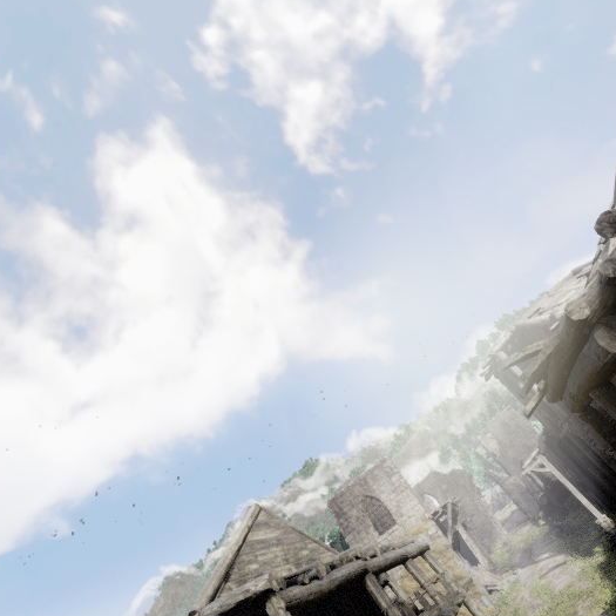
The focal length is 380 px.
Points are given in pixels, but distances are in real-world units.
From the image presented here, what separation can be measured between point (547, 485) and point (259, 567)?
48237 millimetres

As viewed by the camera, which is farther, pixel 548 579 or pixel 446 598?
pixel 548 579

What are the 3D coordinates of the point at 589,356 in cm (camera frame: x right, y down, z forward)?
(452, 79, 575)

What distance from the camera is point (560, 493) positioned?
129 ft

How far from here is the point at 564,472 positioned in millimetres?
29138

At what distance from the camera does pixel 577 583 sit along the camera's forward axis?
49.4ft

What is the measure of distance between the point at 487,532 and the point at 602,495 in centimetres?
2531

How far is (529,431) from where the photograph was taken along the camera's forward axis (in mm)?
45391

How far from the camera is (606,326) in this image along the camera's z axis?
208 inches

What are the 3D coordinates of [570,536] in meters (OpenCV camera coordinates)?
(17.20, 14.97, 22.89)

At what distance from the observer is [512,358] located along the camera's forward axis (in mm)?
6489

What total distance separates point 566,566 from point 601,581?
23.5 feet

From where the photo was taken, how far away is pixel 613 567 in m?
14.2

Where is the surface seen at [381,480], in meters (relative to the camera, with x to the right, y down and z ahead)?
(5.79, 13.37, 27.97)

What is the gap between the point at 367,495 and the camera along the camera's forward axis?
27.9 m

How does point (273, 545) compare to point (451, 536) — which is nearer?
point (273, 545)

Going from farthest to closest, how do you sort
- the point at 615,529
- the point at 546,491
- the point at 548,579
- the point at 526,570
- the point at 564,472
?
the point at 546,491
the point at 564,472
the point at 526,570
the point at 548,579
the point at 615,529

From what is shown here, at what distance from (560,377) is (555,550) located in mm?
24649

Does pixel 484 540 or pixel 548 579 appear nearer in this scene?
pixel 548 579

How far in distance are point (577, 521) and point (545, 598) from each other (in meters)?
13.1

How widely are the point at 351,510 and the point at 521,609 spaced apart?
43.5 ft

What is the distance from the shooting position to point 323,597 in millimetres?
9827

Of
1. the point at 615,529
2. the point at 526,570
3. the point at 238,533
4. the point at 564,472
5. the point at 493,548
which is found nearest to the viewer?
the point at 238,533
